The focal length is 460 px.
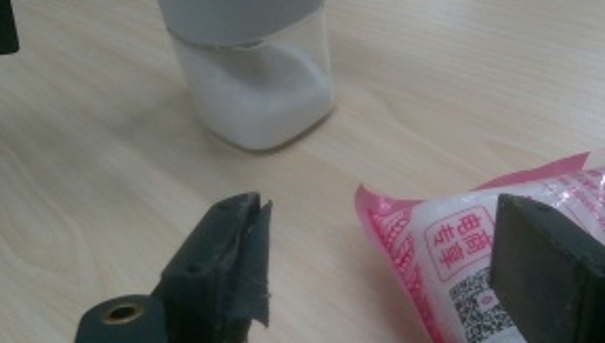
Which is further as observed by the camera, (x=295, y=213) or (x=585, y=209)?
(x=295, y=213)

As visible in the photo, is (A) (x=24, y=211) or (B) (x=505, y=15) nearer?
(A) (x=24, y=211)

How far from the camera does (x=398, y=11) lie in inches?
15.07

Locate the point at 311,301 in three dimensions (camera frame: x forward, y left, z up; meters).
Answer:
(0.186, -0.004, -0.054)

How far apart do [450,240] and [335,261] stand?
0.063 m

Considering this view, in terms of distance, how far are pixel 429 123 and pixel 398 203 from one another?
92mm

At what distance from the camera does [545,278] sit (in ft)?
0.244

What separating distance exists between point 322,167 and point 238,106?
0.055 m

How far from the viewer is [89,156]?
0.286m

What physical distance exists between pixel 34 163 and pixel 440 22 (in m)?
0.302

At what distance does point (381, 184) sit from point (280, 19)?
93 millimetres

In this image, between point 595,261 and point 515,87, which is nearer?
point 595,261

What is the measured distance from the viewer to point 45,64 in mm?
393

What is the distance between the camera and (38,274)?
0.721ft

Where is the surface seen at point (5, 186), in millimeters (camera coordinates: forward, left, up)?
(275, 171, -9)

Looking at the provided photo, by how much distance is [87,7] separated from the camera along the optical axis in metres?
0.476

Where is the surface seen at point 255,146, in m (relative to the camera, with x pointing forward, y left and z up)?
(0.258, 0.026, 0.014)

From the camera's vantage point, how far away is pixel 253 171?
25.4 centimetres

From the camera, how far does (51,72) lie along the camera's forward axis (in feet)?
1.250

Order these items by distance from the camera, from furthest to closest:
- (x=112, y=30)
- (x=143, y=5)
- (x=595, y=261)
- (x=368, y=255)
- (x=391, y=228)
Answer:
(x=143, y=5)
(x=112, y=30)
(x=368, y=255)
(x=391, y=228)
(x=595, y=261)

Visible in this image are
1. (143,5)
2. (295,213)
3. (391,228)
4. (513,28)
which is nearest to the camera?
(391,228)

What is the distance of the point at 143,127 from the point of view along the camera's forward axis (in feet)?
0.989

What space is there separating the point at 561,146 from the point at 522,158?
2.4 cm
